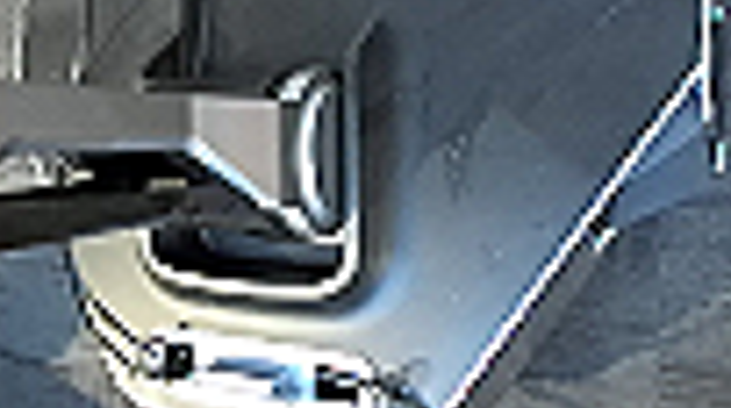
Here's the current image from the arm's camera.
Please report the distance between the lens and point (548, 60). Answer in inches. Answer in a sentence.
The z-distance from the camera to point (548, 60) is 17.4 inches.
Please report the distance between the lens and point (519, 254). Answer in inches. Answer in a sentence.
The z-distance from the camera to point (519, 254) is 17.5 inches.
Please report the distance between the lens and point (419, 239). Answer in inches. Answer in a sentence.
The z-distance from the camera to point (419, 239) is 18.6 inches.
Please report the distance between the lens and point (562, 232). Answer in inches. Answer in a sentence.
The z-distance from the camera to point (562, 232) is 17.1 inches.
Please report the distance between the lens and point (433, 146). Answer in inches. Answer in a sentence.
The z-distance from the camera to point (433, 146) is 18.5 inches.
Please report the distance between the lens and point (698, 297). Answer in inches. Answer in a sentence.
The z-distance from the camera to point (698, 297) is 26.6 inches.
